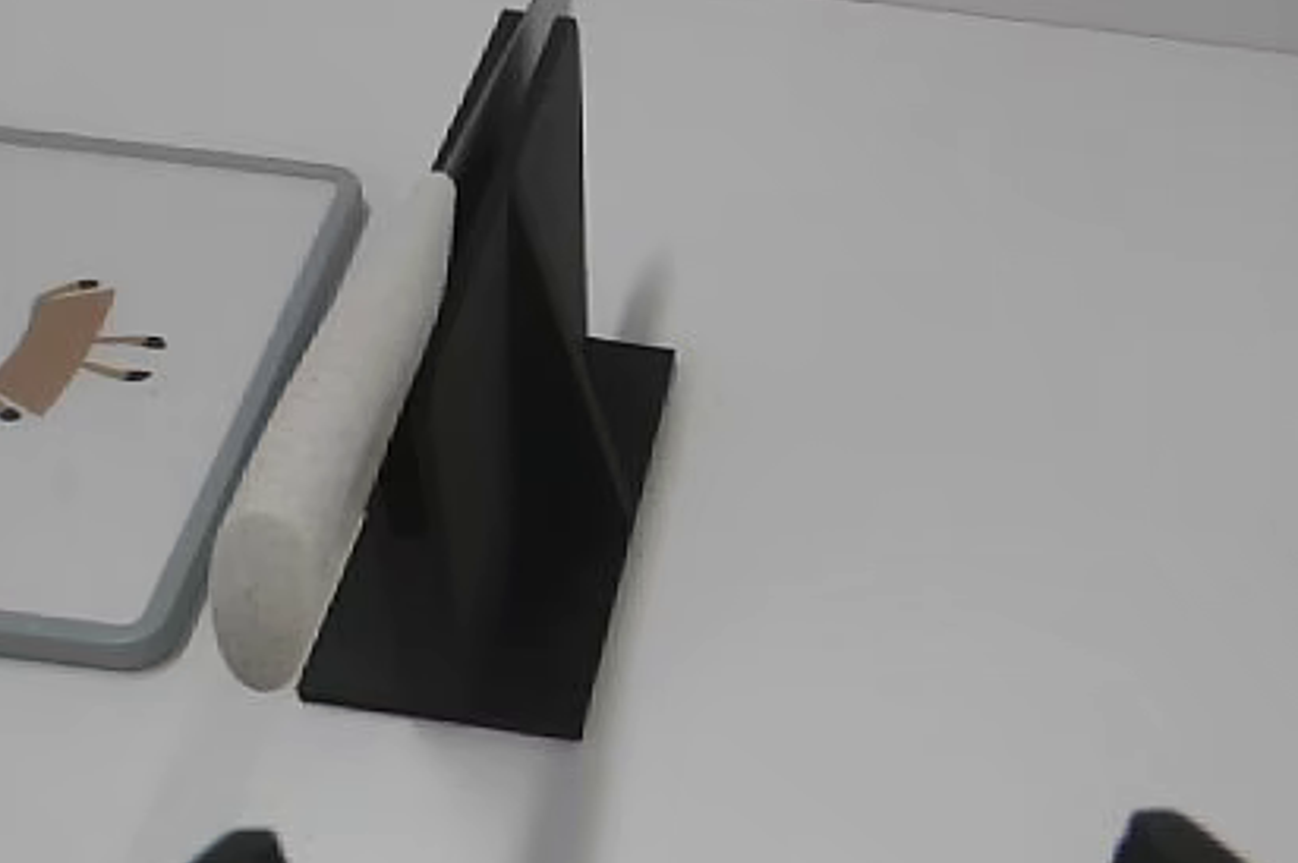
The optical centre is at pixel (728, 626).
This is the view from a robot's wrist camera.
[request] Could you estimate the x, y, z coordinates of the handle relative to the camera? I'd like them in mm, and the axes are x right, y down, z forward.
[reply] (-74, -17, 262)
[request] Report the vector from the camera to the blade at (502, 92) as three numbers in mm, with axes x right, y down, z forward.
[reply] (-55, -131, 381)
